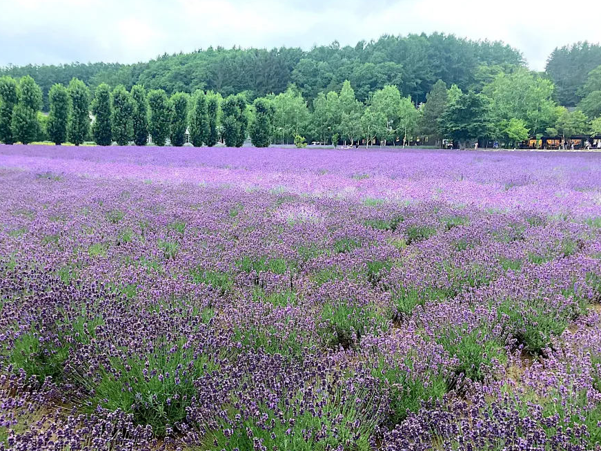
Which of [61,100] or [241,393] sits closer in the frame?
[241,393]

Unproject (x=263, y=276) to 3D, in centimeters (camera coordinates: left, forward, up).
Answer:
(31, 358, -43)

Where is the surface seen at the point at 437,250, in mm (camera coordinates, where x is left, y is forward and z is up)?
(-1377, 4252, -250)

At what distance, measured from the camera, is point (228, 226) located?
5275mm

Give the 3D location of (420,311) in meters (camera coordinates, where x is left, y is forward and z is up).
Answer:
(-0.82, 2.89, -0.59)

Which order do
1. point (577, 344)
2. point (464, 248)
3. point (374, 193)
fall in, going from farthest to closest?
1. point (374, 193)
2. point (464, 248)
3. point (577, 344)

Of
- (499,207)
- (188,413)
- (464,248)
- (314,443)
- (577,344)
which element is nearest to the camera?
(314,443)

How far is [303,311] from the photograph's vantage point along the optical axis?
9.23 feet

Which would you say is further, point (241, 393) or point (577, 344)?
point (577, 344)

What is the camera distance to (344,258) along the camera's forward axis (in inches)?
155

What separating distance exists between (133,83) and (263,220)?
75842 mm

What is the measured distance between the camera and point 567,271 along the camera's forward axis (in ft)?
11.9

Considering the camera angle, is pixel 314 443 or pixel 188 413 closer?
pixel 314 443

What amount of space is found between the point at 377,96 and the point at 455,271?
5070 cm

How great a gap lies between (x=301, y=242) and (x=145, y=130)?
34.1m

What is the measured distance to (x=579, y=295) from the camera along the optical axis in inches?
132

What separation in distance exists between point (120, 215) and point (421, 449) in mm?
5621

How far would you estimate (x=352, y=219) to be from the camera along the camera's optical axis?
18.8 feet

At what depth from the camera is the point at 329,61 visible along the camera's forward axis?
3098 inches

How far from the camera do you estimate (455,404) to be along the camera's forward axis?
73.8 inches

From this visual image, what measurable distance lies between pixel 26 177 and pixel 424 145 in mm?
51406

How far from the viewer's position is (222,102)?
129ft

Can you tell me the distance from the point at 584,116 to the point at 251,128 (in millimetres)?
35699
